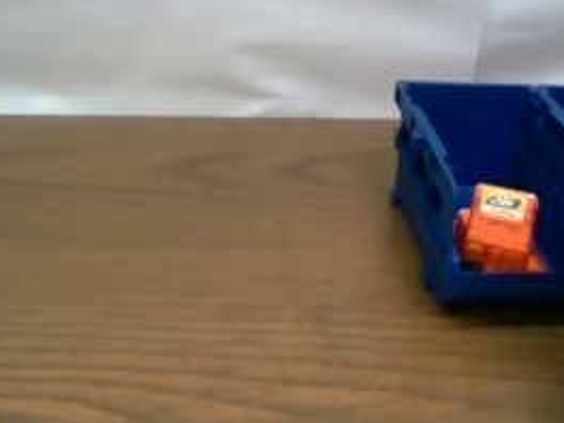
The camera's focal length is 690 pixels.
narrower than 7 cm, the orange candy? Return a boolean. true
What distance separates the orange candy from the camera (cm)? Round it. 39
